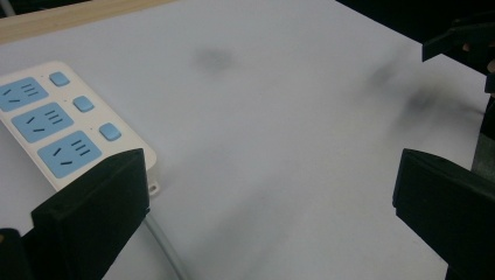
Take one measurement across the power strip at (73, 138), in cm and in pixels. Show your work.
Physical span: about 7.5 cm
Edge pixels: (42, 170), (107, 105)
Apparent span = sqrt((107 - 42)^2 + (170 - 105)^2) = 92 px
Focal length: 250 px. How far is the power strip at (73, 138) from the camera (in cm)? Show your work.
Depth = focal length * physical span / apparent span = 250 * 7.5 / 92 = 20.4 cm
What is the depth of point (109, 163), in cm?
7.5
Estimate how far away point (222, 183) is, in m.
0.24
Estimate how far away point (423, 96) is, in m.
0.40
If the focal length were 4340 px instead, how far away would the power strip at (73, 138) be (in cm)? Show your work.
Depth = focal length * physical span / apparent span = 4340 * 7.5 / 92 = 353.8 cm
